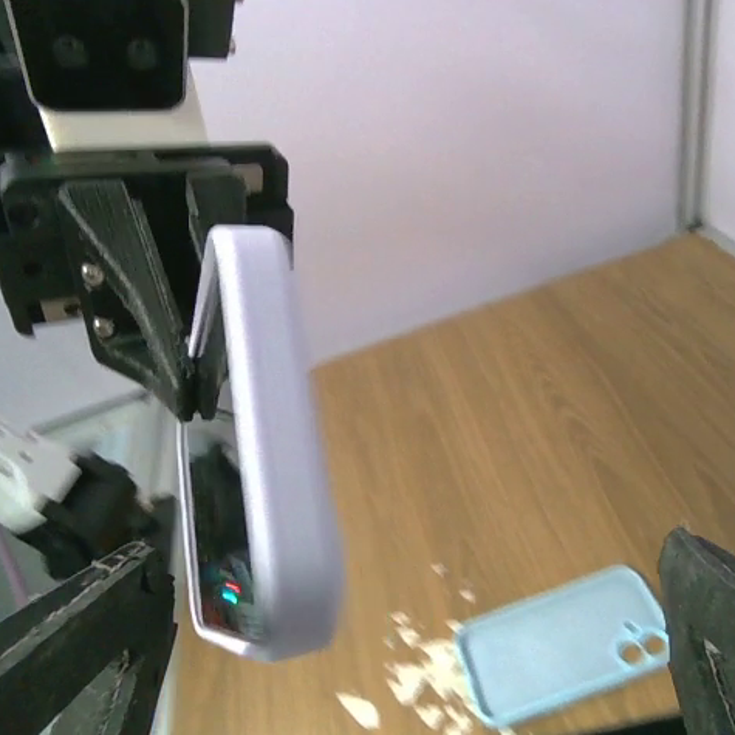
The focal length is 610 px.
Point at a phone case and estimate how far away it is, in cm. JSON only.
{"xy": [585, 638], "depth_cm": 44.1}
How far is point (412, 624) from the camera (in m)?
0.487
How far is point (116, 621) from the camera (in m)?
0.077
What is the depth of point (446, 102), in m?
0.687
